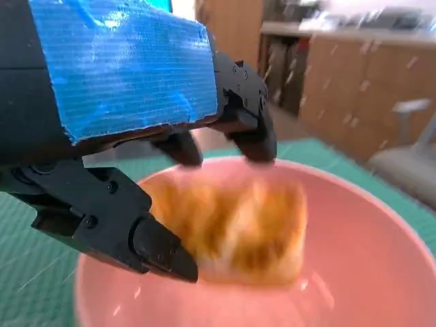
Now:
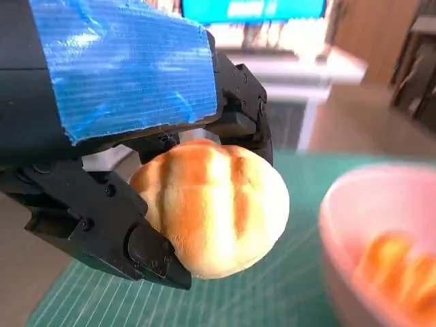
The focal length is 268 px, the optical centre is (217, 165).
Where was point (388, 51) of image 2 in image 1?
[248, 51]
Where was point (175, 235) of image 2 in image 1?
moved
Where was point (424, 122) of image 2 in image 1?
[287, 109]
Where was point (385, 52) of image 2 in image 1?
[246, 52]
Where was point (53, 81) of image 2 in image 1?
on the gripper
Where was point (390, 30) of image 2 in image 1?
[245, 33]
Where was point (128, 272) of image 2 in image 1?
on the gripper
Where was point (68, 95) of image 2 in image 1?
on the gripper
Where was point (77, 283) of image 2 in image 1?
out of view
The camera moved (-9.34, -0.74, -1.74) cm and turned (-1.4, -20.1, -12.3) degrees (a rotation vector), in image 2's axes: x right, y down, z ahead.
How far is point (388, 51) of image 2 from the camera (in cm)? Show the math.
In image 1: (248, 51)
Lens distortion: small
With the camera's turn undone = (248, 51) rotated by (1.4, 20.1, 12.3) degrees = (382, 49)
Disparity in x = 382 - 388 = -6 px, too small to triangulate
Depth ~ 282.1 cm
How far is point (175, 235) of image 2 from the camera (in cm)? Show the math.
In image 1: it moved, so can't triangulate
Depth ~ 10.0 cm
